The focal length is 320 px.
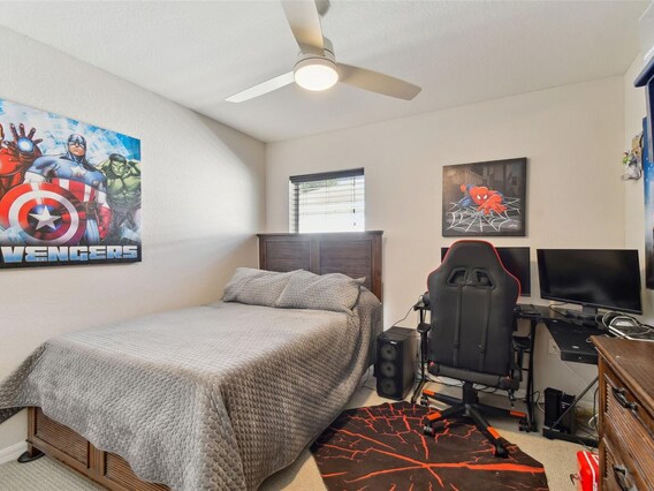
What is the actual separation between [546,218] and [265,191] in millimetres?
3003

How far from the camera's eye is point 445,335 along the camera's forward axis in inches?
83.4

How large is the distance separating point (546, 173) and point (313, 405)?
2.55m

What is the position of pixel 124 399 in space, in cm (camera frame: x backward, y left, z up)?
(-152, 95, -72)

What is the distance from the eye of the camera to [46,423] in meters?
1.90

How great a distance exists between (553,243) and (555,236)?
0.06 m

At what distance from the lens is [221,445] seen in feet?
4.27

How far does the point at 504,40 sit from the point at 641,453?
2204 millimetres

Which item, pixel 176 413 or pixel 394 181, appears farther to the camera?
pixel 394 181

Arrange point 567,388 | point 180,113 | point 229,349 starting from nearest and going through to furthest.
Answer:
point 229,349, point 567,388, point 180,113

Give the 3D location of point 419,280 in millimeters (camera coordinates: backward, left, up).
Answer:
(-3143, -910, -344)

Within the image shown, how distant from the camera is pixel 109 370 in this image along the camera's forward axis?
1628mm

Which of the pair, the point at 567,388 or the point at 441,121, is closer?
the point at 567,388

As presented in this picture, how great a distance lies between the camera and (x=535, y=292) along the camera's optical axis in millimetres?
2646

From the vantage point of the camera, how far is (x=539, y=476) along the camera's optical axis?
1.76 m

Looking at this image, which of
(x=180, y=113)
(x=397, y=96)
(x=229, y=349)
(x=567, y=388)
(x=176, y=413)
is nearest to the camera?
(x=176, y=413)

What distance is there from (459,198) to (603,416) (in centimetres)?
201

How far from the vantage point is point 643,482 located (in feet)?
2.90

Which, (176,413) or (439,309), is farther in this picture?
(439,309)

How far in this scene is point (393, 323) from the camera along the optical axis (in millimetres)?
3263

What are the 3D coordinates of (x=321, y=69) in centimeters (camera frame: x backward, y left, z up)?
(-168, 3, 92)

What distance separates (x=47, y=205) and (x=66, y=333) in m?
0.85

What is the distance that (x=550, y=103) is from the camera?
2616 millimetres
